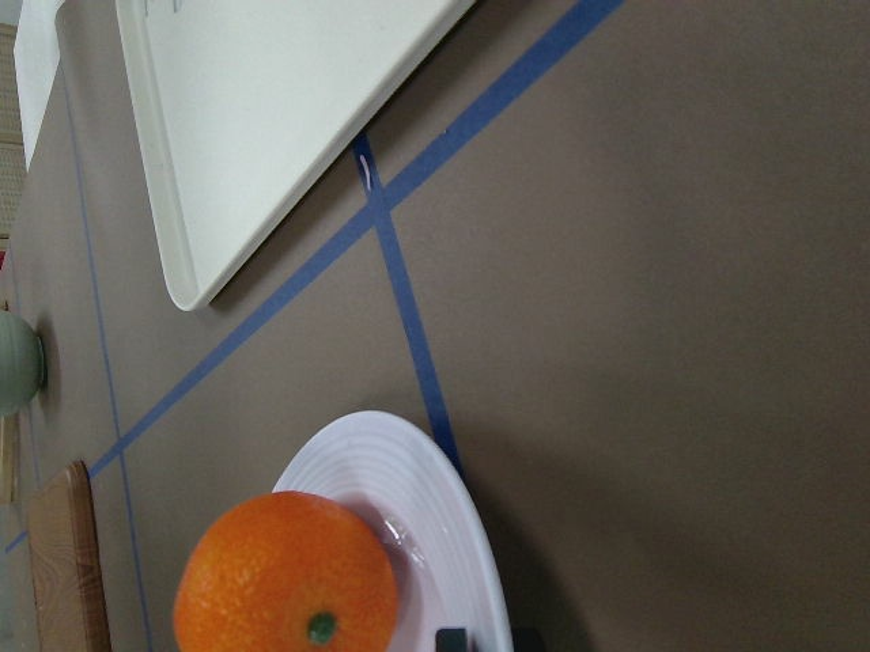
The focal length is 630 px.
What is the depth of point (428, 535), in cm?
18.9
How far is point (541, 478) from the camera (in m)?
0.189
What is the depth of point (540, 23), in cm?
18.1
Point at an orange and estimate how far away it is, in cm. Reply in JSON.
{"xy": [288, 573], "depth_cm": 18.2}
